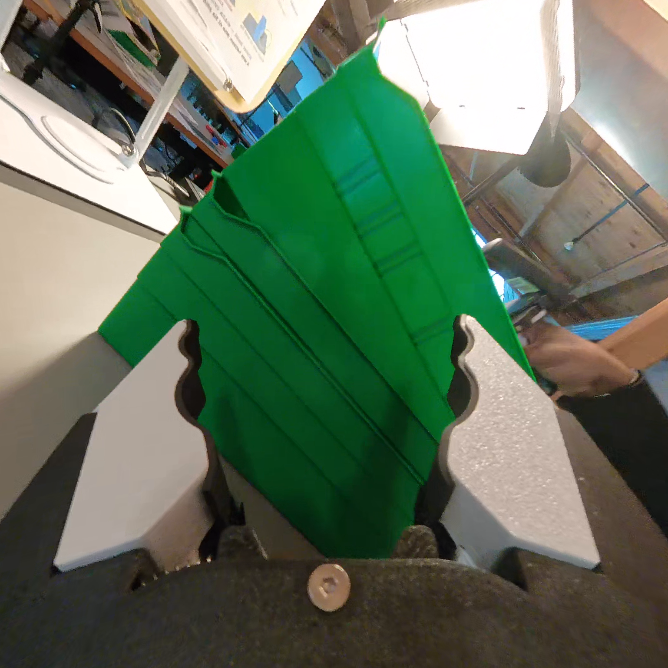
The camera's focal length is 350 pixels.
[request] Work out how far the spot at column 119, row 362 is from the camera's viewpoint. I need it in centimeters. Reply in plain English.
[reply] In this image, the depth of the spot at column 119, row 362 is roughly 22.2 centimeters.
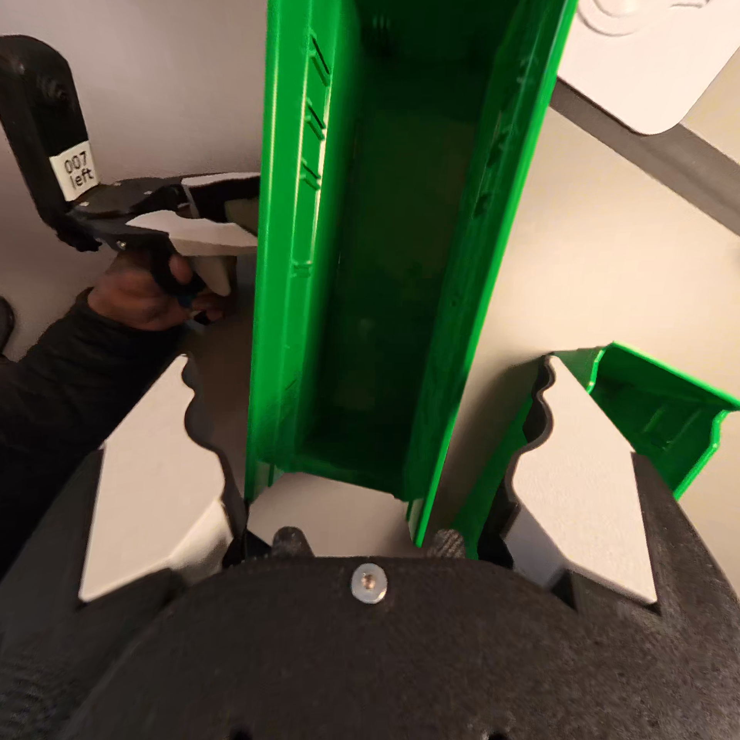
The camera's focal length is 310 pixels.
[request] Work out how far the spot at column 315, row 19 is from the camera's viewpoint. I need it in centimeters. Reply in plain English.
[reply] In this image, the depth of the spot at column 315, row 19 is roughly 13.1 centimeters.
